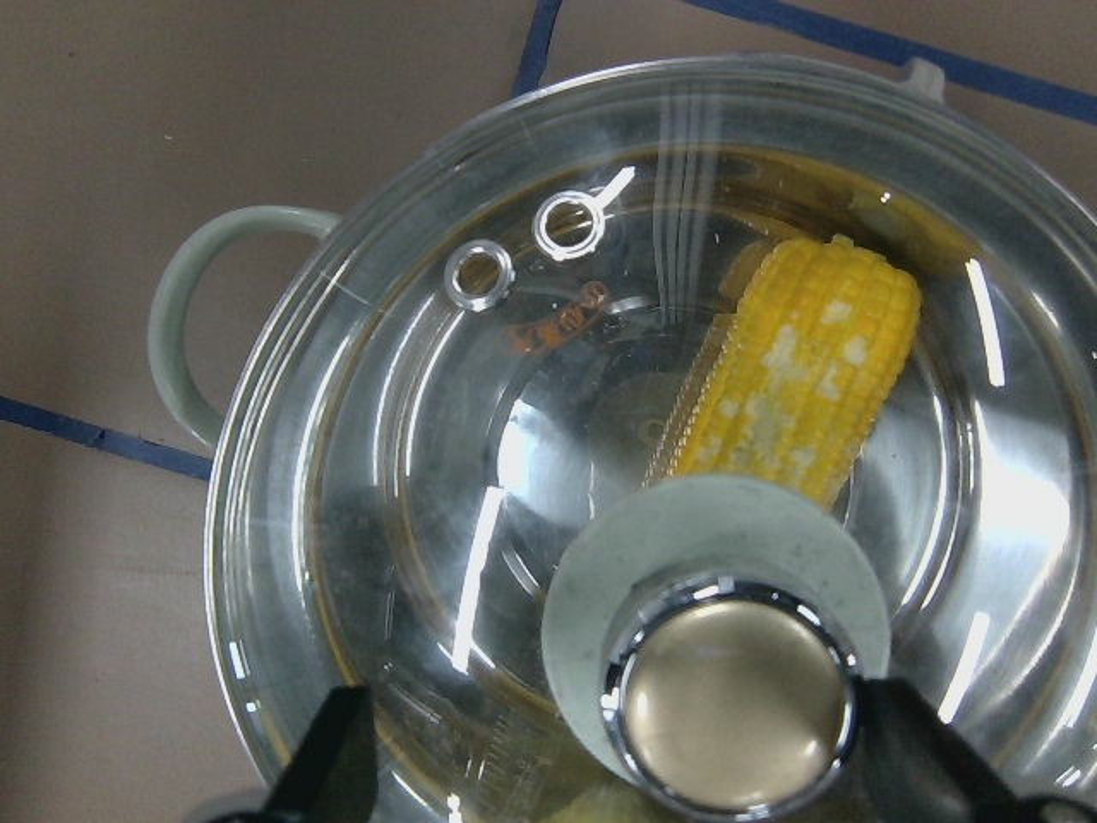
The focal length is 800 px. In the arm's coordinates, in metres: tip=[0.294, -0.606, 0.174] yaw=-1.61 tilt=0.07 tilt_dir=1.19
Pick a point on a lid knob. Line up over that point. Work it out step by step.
Lid knob: at (732, 695)
Where the gripper would land: (610, 698)
Offset right in the picture ≈ 0.021 m
Offset up in the picture ≈ 0.012 m
Picture right, in the arm's axes = (cos(yaw), sin(yaw)) = (cos(-1.61), sin(-1.61)) = (-0.039, -0.999)
Picture up, in the arm's axes = (-sin(yaw), cos(yaw)) = (0.999, -0.039)
Move = offset right * picture right + offset up * picture up = 0.021 * (-0.039, -0.999) + 0.012 * (0.999, -0.039) = (0.011, -0.021) m
Goal = tip + move = (0.294, -0.606) + (0.011, -0.021) = (0.305, -0.627) m
Length of the move = sqrt(0.011^2 + (-0.021)^2) = 0.024 m
Lined up before moving (within 0.02 m)? 0.024 >= 0.02, so no
